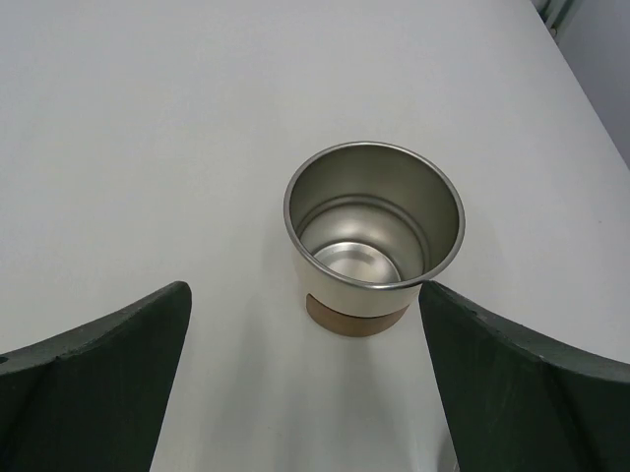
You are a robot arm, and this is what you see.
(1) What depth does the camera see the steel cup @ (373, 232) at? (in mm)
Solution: 231 millimetres
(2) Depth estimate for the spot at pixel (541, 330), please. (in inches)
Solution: 9.0 inches
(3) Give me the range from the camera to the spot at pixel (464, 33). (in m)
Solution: 0.395 metres
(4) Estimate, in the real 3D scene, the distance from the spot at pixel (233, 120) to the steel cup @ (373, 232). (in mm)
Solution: 159 millimetres
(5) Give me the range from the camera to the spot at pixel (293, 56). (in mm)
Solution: 363 millimetres
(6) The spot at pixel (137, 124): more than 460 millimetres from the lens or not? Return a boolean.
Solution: false
